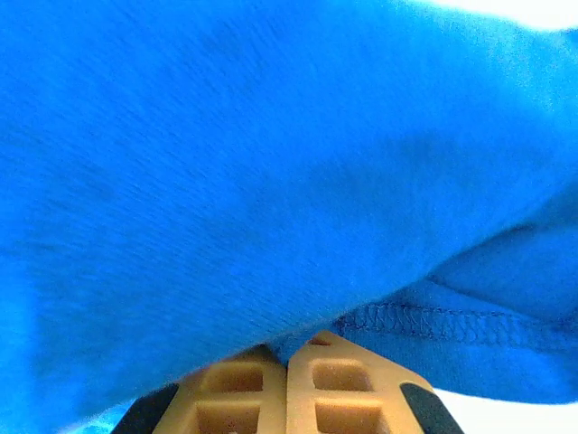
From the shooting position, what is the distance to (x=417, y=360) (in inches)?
3.49

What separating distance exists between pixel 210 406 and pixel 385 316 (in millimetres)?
51

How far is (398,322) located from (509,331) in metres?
0.027

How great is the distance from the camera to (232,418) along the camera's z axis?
0.060 meters

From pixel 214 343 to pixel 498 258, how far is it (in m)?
0.070

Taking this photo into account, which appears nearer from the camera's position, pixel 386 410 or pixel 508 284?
pixel 386 410

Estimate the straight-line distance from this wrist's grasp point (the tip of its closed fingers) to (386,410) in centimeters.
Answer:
4.0

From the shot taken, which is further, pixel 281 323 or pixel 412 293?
pixel 412 293

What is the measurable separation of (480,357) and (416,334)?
0.016 metres

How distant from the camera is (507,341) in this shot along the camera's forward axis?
86mm

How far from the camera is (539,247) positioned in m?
0.083

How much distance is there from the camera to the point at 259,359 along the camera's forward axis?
7.3 cm

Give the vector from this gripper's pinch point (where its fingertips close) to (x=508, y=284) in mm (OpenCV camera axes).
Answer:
(54, -17, -6)

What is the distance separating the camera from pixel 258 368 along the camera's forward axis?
7.1cm

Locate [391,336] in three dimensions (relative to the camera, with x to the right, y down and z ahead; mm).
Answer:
(27, 31, 91)

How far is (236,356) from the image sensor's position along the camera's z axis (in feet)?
0.240

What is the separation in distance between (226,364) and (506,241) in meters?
0.071

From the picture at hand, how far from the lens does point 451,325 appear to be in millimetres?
88

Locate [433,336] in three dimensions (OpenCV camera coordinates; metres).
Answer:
(0.037, 0.031, 0.089)

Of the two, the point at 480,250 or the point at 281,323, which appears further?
the point at 480,250

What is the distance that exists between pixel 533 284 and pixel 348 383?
0.052 meters

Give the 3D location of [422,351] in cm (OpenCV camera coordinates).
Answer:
(3.4, 3.4, 8.9)

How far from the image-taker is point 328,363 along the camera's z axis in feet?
0.236
